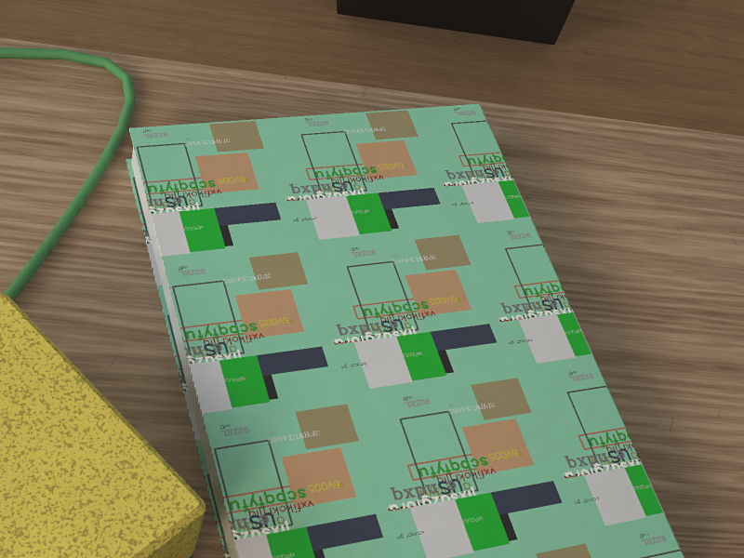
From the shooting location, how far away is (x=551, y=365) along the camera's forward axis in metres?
0.419

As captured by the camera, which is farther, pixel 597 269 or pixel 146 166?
pixel 597 269

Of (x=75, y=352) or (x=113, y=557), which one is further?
(x=75, y=352)

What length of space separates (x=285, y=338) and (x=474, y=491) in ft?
0.247

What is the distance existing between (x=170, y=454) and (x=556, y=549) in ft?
0.391

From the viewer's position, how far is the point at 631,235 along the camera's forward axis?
1.594ft

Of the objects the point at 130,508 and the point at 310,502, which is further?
the point at 310,502

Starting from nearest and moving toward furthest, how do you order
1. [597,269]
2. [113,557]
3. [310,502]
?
[113,557] → [310,502] → [597,269]

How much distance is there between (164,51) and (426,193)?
1.284 m

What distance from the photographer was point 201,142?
44.2cm

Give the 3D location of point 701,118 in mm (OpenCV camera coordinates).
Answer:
(472, -230, 1834)

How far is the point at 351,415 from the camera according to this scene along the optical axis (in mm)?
391

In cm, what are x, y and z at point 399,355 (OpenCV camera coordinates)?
(0.9, 2.4, 40.8)

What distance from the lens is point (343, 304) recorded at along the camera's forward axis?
0.415 metres

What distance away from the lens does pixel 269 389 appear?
39.0cm

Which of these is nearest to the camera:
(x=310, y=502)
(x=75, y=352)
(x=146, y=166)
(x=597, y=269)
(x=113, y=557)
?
(x=113, y=557)

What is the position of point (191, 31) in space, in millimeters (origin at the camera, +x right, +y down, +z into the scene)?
(-241, -330, 1707)

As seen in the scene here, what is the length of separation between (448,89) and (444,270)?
1.346 m

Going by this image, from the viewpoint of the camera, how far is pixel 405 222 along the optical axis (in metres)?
0.441

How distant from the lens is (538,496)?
38.9 cm

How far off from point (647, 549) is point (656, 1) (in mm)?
1702

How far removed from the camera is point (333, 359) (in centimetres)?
40.2

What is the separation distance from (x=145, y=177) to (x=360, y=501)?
0.134 m
